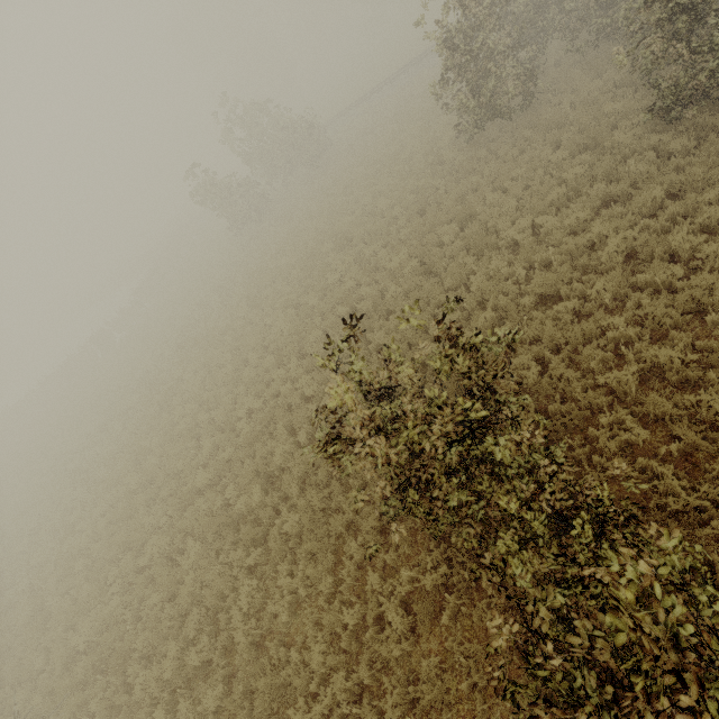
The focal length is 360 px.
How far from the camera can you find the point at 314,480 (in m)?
9.38

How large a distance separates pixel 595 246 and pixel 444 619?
8.59 meters

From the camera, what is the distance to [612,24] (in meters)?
12.0

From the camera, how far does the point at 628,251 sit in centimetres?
809

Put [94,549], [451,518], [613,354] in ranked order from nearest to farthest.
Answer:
[451,518]
[613,354]
[94,549]

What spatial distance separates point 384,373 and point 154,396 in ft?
60.2

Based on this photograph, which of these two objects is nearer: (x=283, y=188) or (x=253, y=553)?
(x=253, y=553)

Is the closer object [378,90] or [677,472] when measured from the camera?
[677,472]

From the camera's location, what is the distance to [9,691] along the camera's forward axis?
10.7m

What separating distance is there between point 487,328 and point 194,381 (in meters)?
13.1

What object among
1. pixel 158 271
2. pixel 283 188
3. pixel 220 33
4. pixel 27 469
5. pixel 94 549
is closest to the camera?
pixel 94 549

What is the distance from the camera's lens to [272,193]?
103ft

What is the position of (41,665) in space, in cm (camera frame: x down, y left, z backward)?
(926, 963, -1088)

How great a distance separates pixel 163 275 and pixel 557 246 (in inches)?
1365

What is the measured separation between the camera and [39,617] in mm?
11953

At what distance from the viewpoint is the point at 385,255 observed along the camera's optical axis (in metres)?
14.2

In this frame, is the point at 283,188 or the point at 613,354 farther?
the point at 283,188

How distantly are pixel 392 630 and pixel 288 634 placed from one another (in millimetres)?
2603

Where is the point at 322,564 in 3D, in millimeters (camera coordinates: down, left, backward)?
(4393, 782, -7703)

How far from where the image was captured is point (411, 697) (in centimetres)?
536

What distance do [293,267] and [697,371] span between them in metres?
16.5

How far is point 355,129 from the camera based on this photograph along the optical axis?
29.6 m
